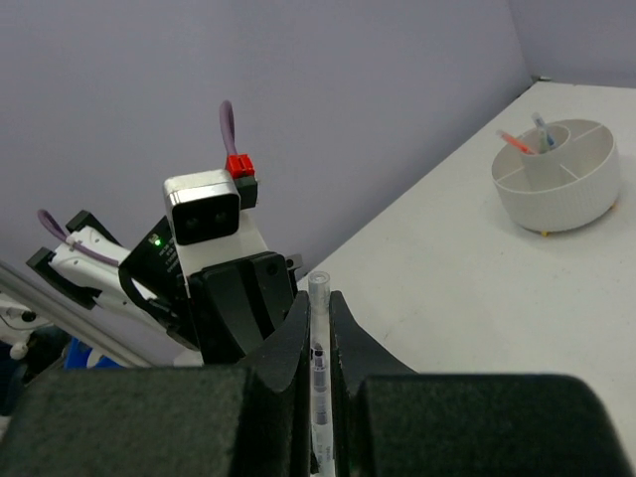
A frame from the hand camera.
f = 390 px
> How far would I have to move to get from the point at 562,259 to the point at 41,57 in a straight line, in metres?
Somewhere around 0.78 metres.
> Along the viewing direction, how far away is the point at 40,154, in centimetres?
About 60 centimetres.
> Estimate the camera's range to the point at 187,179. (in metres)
Maybe 0.23 metres.
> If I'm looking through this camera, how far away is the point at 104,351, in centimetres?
Its depth is about 74 centimetres.
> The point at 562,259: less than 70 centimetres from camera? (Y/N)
Y.
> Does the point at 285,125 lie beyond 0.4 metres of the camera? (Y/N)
Y.
